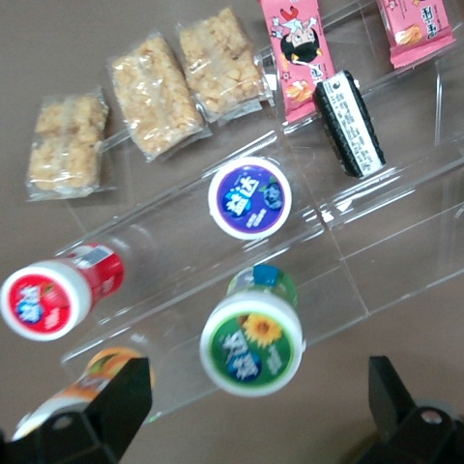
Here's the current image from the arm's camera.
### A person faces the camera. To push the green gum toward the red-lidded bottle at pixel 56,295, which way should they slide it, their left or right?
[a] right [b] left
a

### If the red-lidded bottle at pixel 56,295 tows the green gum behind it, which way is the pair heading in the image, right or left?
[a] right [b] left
b

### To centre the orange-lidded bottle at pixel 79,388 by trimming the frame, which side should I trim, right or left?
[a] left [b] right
b

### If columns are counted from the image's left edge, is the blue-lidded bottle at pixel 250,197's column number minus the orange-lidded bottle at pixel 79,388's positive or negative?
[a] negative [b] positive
b

